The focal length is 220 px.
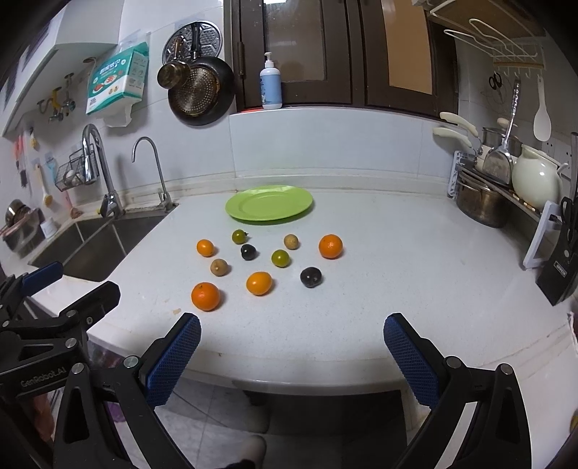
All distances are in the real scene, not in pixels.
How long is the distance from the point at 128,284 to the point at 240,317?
0.249 metres

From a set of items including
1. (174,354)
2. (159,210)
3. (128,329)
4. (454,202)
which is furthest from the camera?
(159,210)

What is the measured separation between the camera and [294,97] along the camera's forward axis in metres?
0.576

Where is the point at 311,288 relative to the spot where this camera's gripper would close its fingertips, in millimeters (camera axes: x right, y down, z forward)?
(28, 22, 192)

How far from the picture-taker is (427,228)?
0.449m

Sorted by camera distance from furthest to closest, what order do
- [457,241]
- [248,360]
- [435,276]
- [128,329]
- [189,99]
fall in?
[189,99] → [457,241] → [435,276] → [128,329] → [248,360]

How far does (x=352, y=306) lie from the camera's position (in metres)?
0.287

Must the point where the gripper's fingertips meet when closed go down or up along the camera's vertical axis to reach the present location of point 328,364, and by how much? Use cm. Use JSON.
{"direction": "down", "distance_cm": 9.2}

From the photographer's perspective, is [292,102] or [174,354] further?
[292,102]

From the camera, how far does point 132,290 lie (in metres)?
0.319

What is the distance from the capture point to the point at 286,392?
20.6cm

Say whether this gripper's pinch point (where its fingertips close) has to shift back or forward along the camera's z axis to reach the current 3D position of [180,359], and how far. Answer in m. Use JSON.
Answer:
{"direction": "back", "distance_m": 0.049}

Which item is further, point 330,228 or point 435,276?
point 330,228

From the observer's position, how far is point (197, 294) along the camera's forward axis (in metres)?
0.277

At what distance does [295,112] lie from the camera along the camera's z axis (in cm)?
54.7

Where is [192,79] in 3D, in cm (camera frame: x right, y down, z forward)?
(-28.3, -48.2, 44.9)

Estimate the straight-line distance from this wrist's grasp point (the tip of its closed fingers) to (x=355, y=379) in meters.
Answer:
0.140

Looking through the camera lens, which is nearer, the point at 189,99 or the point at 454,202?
the point at 189,99

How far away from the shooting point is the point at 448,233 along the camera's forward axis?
1.416 ft

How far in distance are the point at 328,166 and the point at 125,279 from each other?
61.1 centimetres

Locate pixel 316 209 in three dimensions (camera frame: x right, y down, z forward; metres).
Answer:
(0.060, -0.096, 0.542)

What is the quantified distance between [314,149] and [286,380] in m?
0.595

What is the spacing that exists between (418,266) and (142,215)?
2.704 ft

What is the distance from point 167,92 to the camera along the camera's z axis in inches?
19.72

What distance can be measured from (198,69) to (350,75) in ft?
1.489

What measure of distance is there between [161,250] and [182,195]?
0.355 m

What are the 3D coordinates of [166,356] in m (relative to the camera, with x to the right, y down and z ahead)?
(-0.050, 0.043, 0.070)
